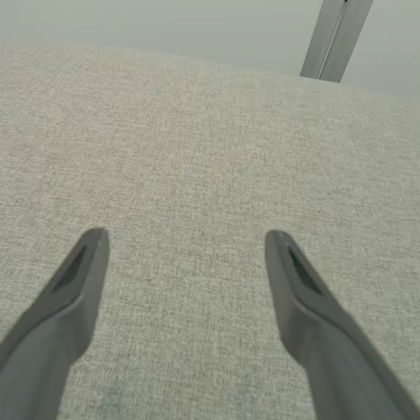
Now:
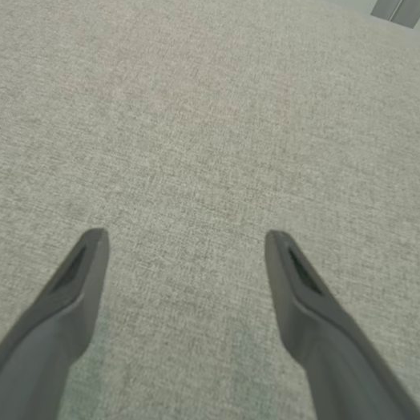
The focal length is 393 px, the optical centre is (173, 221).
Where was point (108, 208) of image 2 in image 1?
hidden
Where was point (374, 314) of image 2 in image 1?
[291, 386]
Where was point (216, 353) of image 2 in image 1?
out of view
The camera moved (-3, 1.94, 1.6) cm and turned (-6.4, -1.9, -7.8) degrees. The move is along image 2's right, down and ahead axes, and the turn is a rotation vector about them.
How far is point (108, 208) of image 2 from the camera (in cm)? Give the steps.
Match in image 1: hidden, so can't triangulate
Estimated depth ≈ 15.0 cm
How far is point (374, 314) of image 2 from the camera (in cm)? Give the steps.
Match in image 1: (291, 386)
Lens distortion: small
Without the rotation = (291, 386) rotated by (6.4, 1.9, 7.8) degrees = (280, 353)
Shift in x = 280 - 374 = -94 px
Pixels from centre = 280 - 173 = 107 px
Depth = (focal length × move right - pixels from centre × move ahead) / shift = (393 × (-3) - 107 × 1.6) / (-94) = (-1179 - 171.2) / (-94) = -1350.2 / (-94) = 14.4 cm
